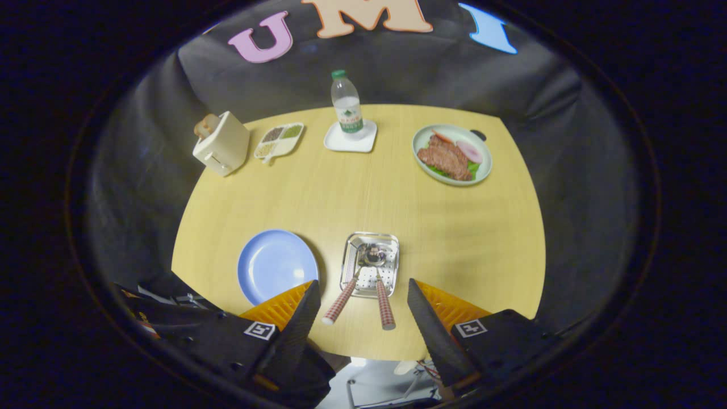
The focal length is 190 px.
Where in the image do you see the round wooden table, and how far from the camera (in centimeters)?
[363,187], 40.6 centimeters

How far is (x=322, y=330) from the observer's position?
0.957 feet

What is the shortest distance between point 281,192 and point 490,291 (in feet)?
1.76

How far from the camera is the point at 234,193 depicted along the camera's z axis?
0.47 meters

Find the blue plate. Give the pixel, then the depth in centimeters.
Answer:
(277, 264), 35.1 centimeters

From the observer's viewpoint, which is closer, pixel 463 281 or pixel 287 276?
pixel 463 281

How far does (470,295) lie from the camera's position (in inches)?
10.96

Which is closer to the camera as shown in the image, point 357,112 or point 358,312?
point 358,312

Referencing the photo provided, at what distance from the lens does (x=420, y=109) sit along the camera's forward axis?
0.51 meters

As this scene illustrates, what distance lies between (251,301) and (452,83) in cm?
89.2

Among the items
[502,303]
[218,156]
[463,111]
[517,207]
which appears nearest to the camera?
[502,303]

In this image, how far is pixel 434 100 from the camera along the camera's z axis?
1.687 ft

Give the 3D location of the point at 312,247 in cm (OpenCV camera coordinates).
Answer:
(-11.3, 8.3, 36.5)

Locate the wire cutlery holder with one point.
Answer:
[371, 263]

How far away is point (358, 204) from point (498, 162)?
1.280 feet

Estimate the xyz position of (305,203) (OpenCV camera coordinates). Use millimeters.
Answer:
(-143, -22, 411)

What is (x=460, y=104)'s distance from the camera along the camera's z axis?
0.49 metres

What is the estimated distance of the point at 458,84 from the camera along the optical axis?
1.351 ft

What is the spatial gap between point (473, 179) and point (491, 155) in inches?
5.33

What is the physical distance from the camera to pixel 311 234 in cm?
37.8
